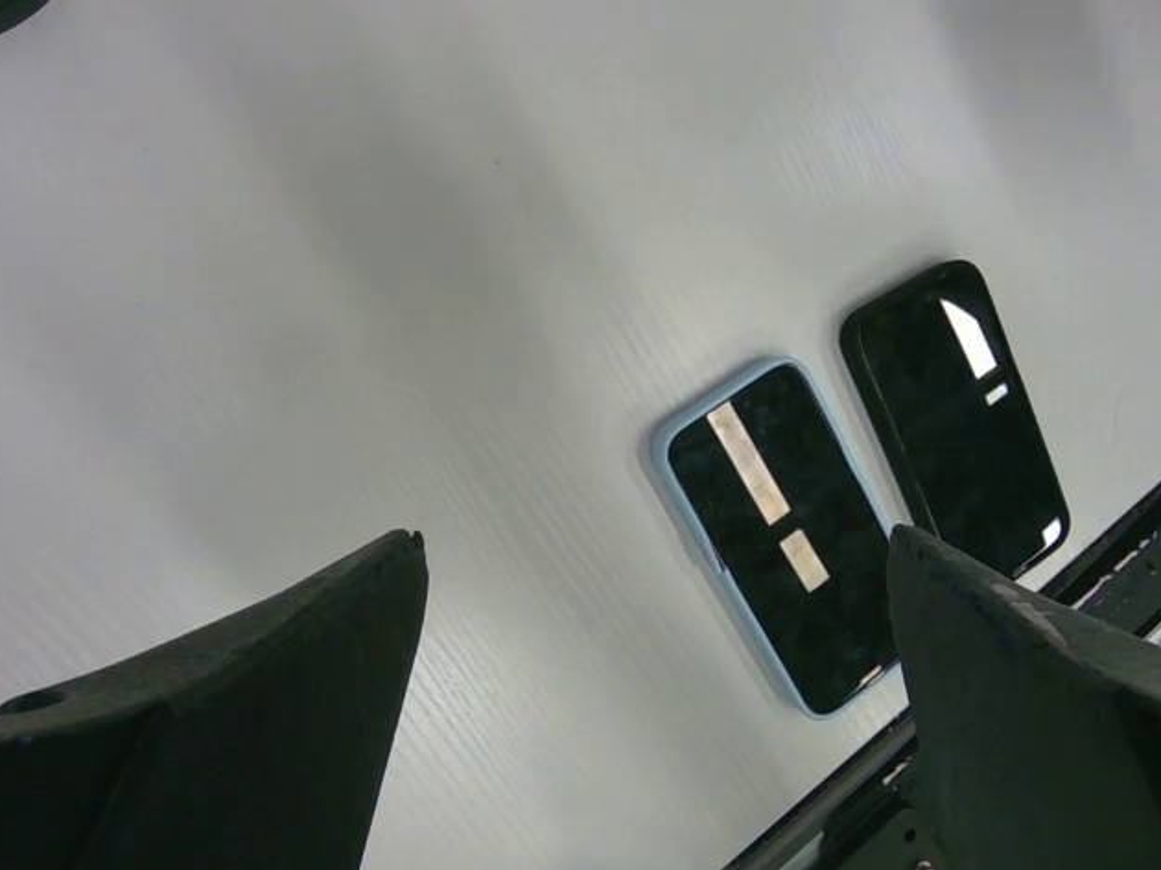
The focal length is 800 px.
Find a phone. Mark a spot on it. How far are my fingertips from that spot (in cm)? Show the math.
Where the fingertips would meet: pixel (652, 544), depth ≈ 14.9 cm
Phone: pixel (756, 469), depth ≈ 32.3 cm
Forward = object depth − fingertip depth = 32.3 − 14.9 = 17.4 cm
Right of the fingertips ≈ 4.0 cm
Down from the fingertips ≈ -0.9 cm
Total distance = √(forward² + right² + down²) = √(17.4² + 4.0² + (-0.9)²) = 17.9 cm
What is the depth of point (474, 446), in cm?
29.4
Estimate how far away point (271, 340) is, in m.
0.268
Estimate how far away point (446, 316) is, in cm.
28.7
